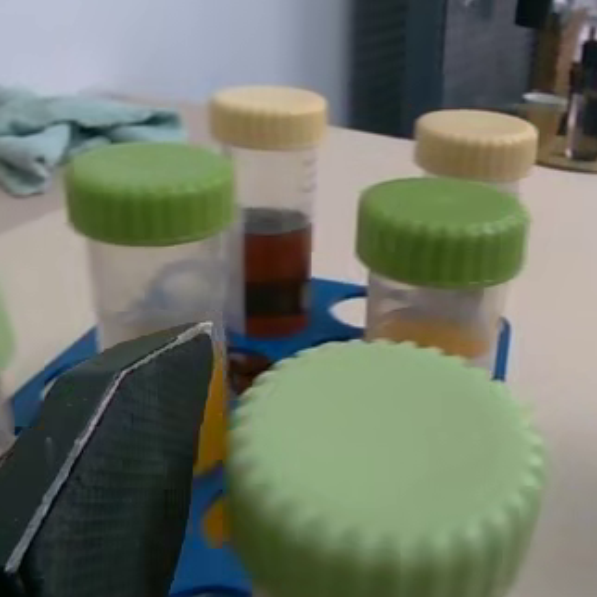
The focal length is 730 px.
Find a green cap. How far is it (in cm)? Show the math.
Position in the image: (386, 468)
Edges: (229, 476), (539, 504)
Apparent size = sqrt((539 - 229)**2 + (504 - 476)**2) = 311 px
Actual size ~ 3.1 cm
Distance from the camera = focal length * actual size / apparent size = 730 * 3.1 / 311 = 7.3 cm
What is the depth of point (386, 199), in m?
0.151
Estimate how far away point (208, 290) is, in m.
0.155
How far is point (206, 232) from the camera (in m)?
0.146
